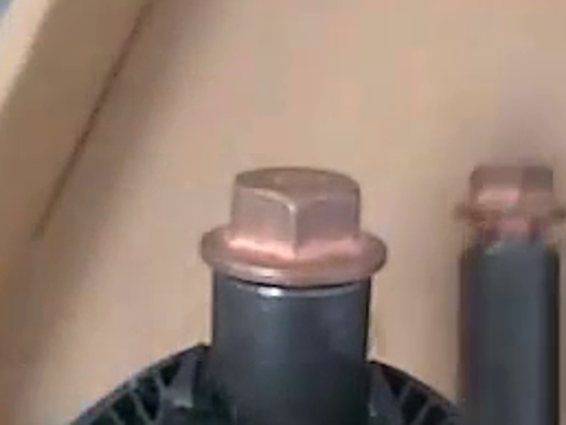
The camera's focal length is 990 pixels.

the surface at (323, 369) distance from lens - 11 cm
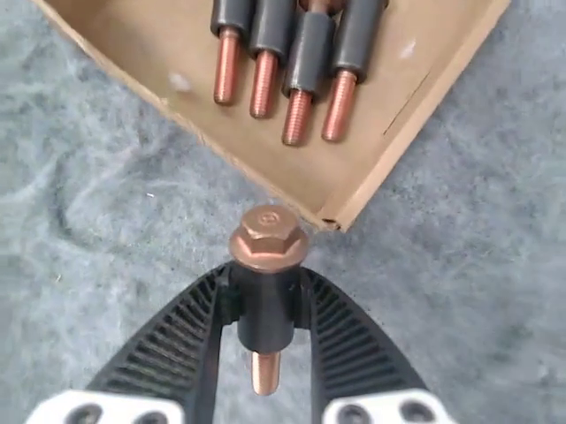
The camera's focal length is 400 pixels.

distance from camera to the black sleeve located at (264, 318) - 12 cm
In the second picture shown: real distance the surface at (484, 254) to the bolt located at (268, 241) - 13 cm
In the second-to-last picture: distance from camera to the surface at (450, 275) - 19 cm
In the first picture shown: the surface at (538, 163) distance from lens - 20 cm
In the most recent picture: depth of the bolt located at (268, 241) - 11 cm
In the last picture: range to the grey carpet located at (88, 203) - 19 cm
